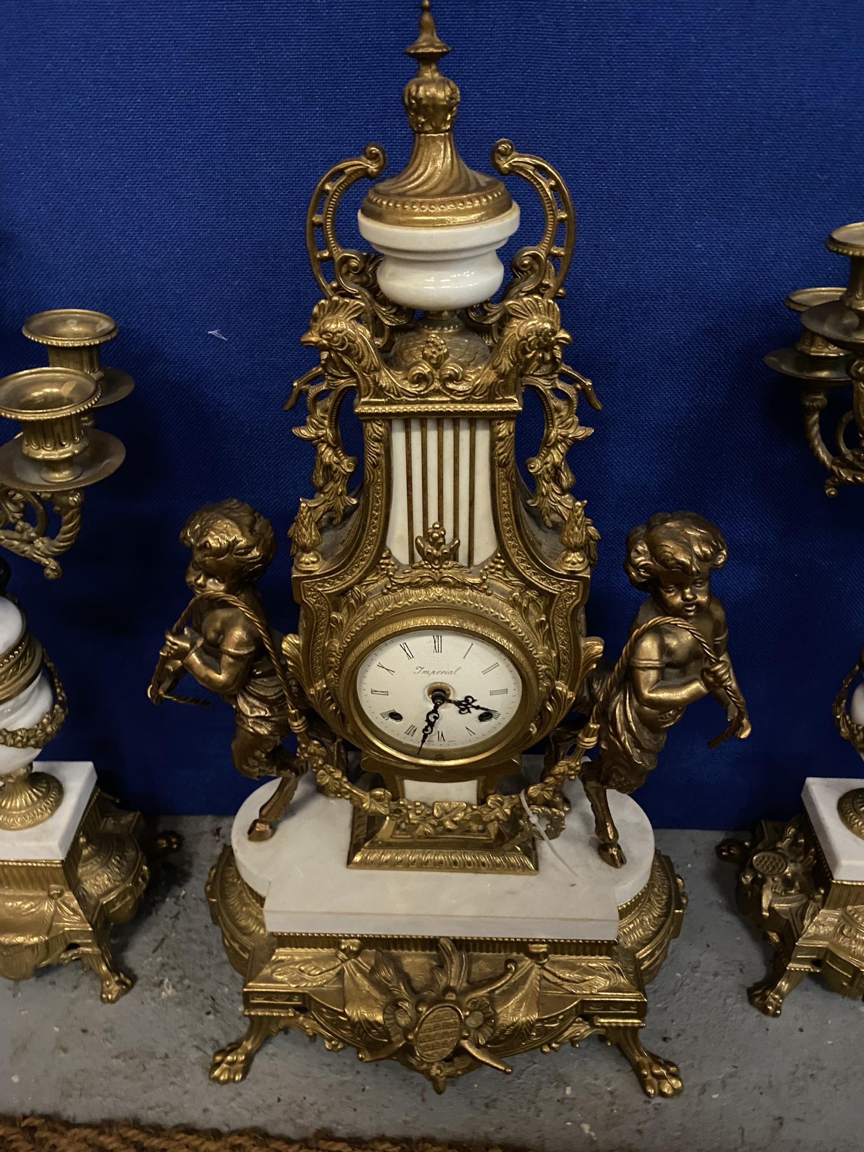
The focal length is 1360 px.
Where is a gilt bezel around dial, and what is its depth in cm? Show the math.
Location: (432, 754)
Edges: (340, 682), (536, 703)
Span in pixels = √((536 − 340)² + (703 − 682)²) = 197 px
Real span ≈ 11.1 cm
Distance from the camera = focal length × real span ÷ span in pixels = 1360 × 11.1 ÷ 197 = 76.6 cm
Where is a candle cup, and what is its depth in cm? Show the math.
Location: (79, 347)
Edges: (45, 312), (127, 395)
Span in pixels = √((127 − 45)² + (395 − 312)²) = 117 px
Real span ≈ 6.7 cm
Distance from the camera = focal length × real span ÷ span in pixels = 1360 × 6.7 ÷ 117 = 77.9 cm
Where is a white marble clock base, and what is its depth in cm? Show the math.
Location: (443, 946)
Edges: (221, 932), (664, 956)
Span in pixels = √((664 − 221)² + (956 − 932)²) = 444 px
Real span ≈ 27.2 cm
Distance from the camera = focal length × real span ÷ span in pixels = 1360 × 27.2 ÷ 444 = 83.3 cm
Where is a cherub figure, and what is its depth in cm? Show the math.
Location: (662, 660)
Edges: (607, 861), (701, 519)
Span in pixels = √((701 − 607)² + (861 − 519)²) = 355 px
Real span ≈ 20.2 cm
Distance from the camera = focal length × real span ÷ span in pixels = 1360 × 20.2 ÷ 355 = 77.4 cm
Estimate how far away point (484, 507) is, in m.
0.717
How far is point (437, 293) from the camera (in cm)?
66.4
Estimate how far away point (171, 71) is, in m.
0.756
